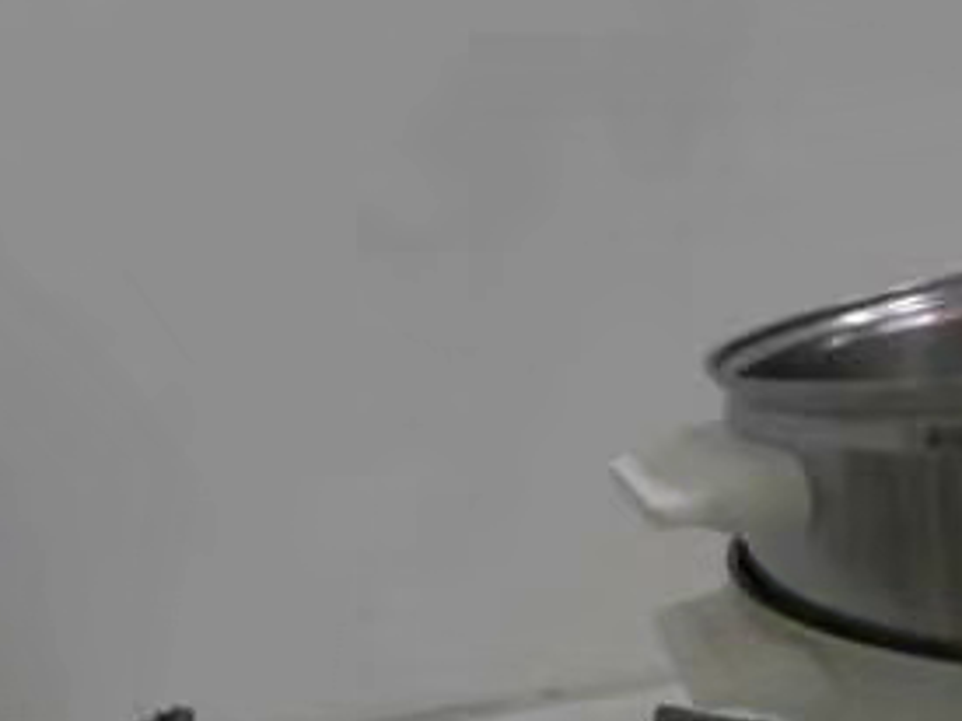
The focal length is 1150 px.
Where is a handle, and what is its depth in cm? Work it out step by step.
Position in the image: (718, 481)
Edge pixels: (613, 477), (806, 477)
Span in the image = 806 - 613 = 193 px
Physical span: about 6.1 cm
Depth = focal length * physical span / span in the image = 1150 * 6.1 / 193 = 36.3 cm
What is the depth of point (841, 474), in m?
0.311
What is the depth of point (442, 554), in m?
0.696
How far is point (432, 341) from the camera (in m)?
0.674
